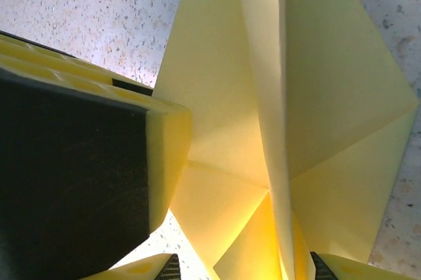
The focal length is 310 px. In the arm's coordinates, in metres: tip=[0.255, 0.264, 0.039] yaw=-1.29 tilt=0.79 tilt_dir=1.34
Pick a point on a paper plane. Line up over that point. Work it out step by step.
Paper plane: at (340, 114)
Where the gripper would land: (280, 248)
Error right in the picture ≈ 0.017 m
Error up in the picture ≈ 0.047 m
Picture right, in the arm's axes = (cos(yaw), sin(yaw)) = (cos(-1.29), sin(-1.29)) = (0.277, -0.961)
Picture up, in the arm's axes = (-sin(yaw), cos(yaw)) = (0.961, 0.277)
Move = error right × picture right + error up × picture up = 0.017 × (0.277, -0.961) + 0.047 × (0.961, 0.277) = (0.050, -0.003) m
Target = tip + move = (0.255, 0.264) + (0.050, -0.003) = (0.305, 0.261) m
Length of the move = √(0.050² + (-0.003)²) = 0.050 m
Lined up before moving (within 0.02 m)? 0.050 ≥ 0.02, so no
